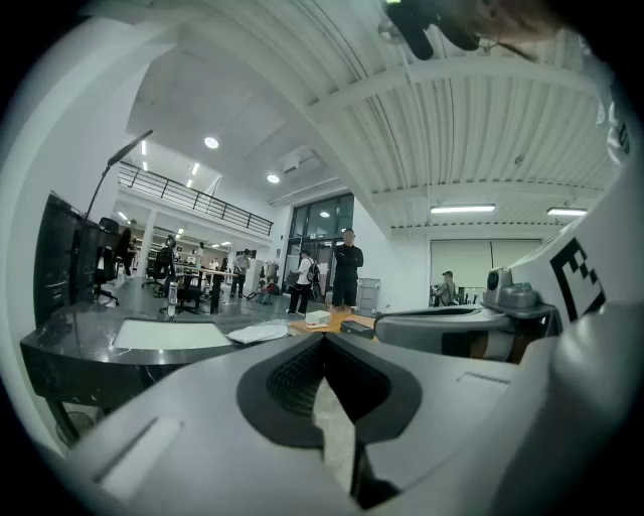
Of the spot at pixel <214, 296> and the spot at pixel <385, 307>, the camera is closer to the spot at pixel <214, 296>.
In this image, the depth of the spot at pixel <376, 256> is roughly 4.38 m.
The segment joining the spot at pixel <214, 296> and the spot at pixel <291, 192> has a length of 5.58 m.
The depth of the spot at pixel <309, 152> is 4.73 m.
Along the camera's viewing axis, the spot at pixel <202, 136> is 3.70 m out.
